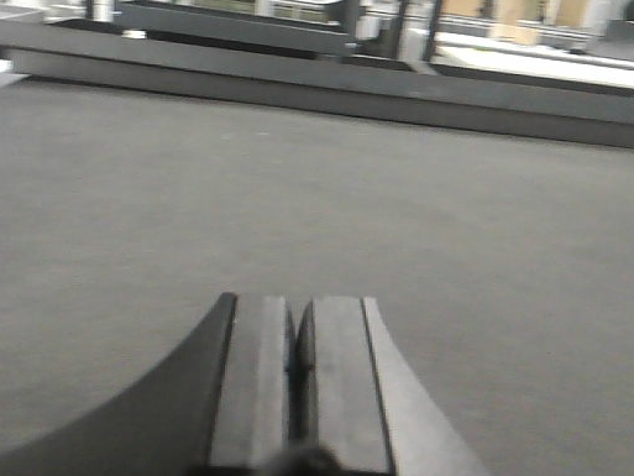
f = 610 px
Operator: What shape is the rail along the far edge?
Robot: Long, straight bar
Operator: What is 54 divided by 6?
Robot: 9
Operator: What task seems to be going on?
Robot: No clear task is visible; the gripper is just over an empty grey surface.
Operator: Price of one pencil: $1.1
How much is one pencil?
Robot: $1.1
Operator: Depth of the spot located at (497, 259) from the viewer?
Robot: 55.5 cm
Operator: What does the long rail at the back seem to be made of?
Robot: It looks like metal, though the blur makes it hard to be sure.
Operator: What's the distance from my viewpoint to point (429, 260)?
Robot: 53.0 cm
